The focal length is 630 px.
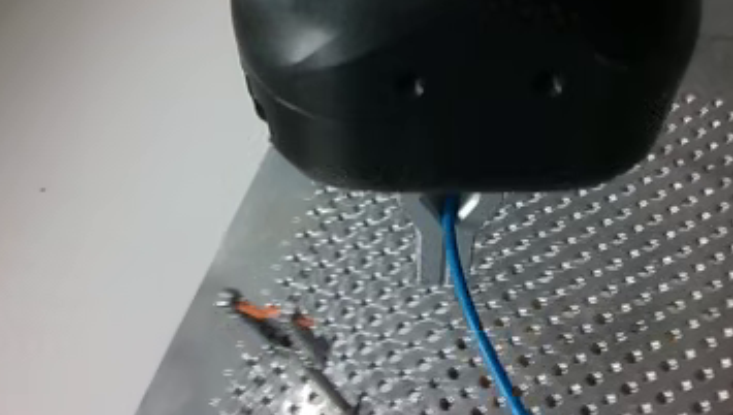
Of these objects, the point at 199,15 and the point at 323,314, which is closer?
the point at 323,314

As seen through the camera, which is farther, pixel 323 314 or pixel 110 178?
pixel 110 178

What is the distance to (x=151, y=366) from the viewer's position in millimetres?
431

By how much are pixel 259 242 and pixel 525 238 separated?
190 mm

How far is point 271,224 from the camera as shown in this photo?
1.530 feet

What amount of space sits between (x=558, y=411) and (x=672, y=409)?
64mm

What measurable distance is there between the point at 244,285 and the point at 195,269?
45 mm

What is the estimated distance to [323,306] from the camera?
1.387ft

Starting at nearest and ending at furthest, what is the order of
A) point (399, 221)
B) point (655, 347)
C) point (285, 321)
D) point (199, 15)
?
point (285, 321)
point (655, 347)
point (399, 221)
point (199, 15)

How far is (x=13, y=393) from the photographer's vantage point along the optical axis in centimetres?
44.6

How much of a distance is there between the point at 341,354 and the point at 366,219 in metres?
0.10

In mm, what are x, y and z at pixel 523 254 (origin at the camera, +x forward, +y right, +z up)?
(420, 106, -32)

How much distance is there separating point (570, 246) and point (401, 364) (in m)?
0.14

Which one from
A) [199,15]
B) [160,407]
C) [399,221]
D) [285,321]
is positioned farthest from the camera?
[199,15]

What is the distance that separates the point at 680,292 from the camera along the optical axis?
387 mm

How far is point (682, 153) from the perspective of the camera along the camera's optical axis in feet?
1.45

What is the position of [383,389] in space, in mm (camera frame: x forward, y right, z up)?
(390, 10, -114)

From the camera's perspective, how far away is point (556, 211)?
434 millimetres

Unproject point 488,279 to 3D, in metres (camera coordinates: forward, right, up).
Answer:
(0.415, 0.082, -0.048)

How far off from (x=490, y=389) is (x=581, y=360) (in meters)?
0.06

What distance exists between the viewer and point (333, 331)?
0.41 m

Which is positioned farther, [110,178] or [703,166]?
[110,178]

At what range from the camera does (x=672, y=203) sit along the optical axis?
16.59 inches
